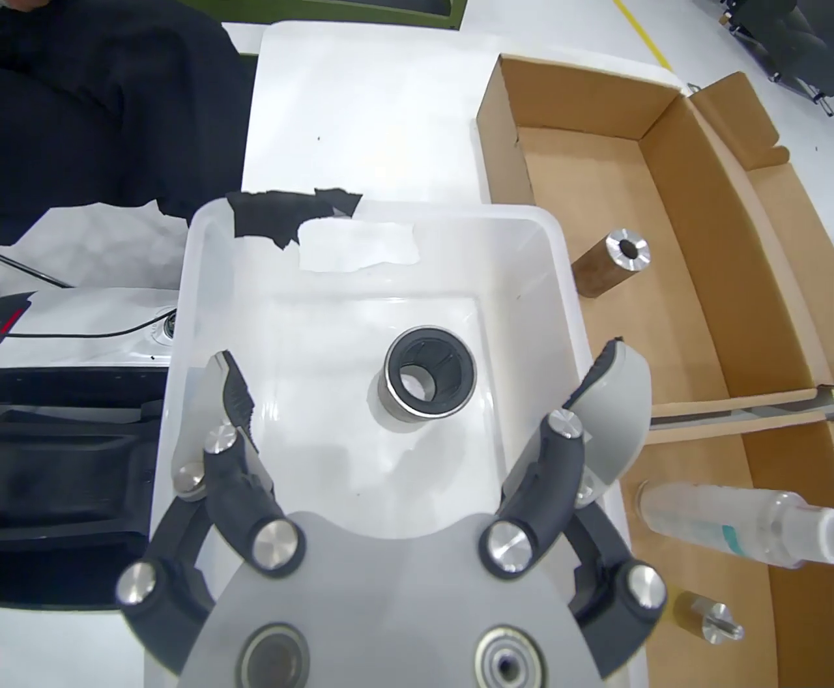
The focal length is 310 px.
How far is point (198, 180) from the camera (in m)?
0.385
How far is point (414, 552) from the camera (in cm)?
5.6
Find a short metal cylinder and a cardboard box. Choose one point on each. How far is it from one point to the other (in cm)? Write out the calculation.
Short metal cylinder: pixel (427, 378), depth ≈ 23.3 cm
Cardboard box: pixel (728, 311), depth ≈ 26.3 cm
Difference across the image ≈ 28.2 cm
Depth difference = 26.3 - 23.3 = 3.0 cm
Total distance = √(difference across the image² + depth difference²) = √(28.2² + 3.0²) = 28.4 cm
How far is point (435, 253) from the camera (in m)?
0.207
